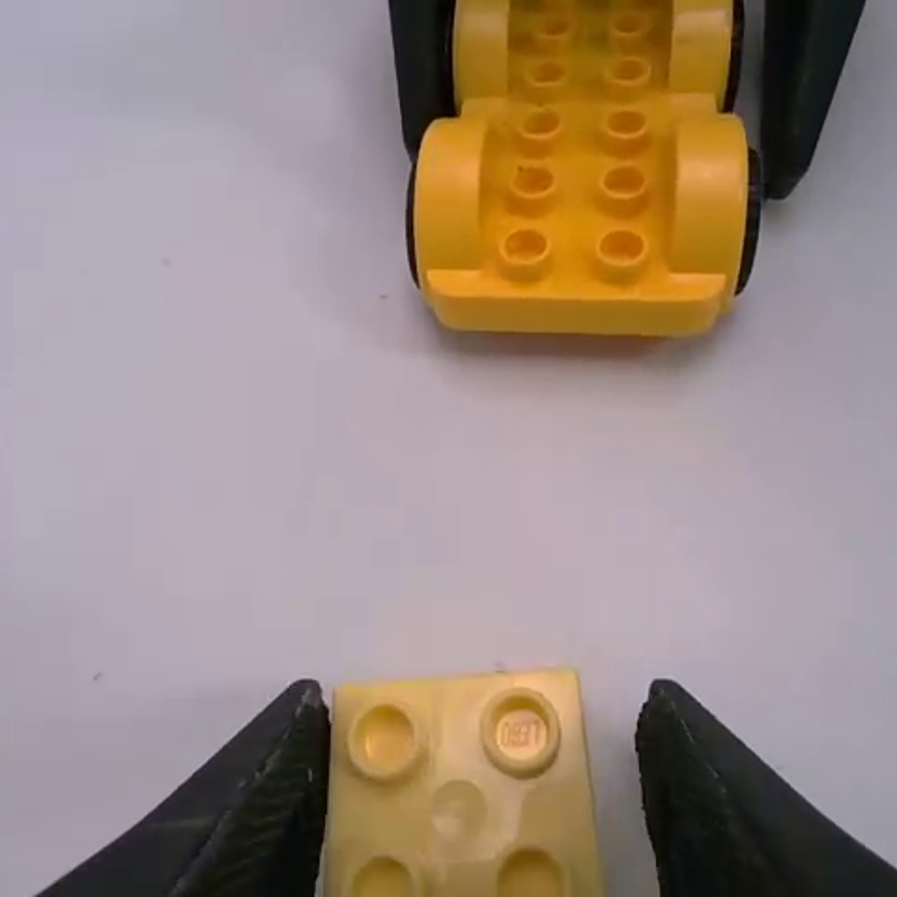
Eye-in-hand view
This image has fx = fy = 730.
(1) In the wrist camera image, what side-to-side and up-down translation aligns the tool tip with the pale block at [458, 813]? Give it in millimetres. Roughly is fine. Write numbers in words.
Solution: Left: three millimetres, down: two millimetres.
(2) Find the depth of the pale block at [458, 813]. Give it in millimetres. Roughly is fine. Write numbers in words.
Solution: Eighty-five millimetres.
